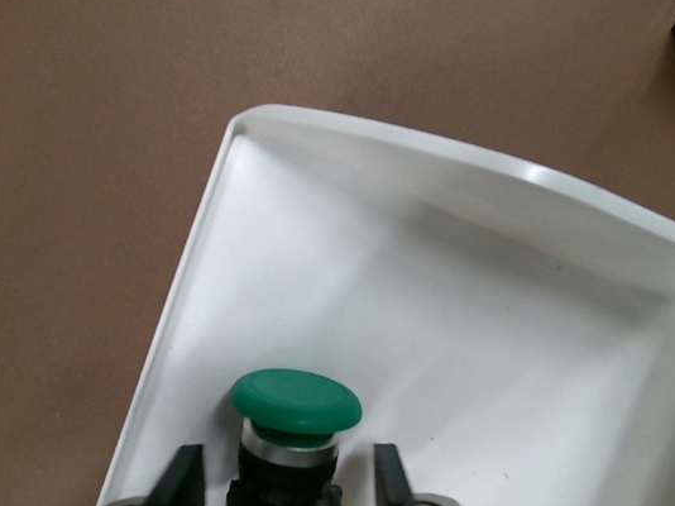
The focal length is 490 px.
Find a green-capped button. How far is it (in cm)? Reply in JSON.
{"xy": [285, 400], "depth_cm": 13.4}
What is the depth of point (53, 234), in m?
0.23
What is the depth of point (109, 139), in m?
0.22
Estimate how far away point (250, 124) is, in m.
0.14
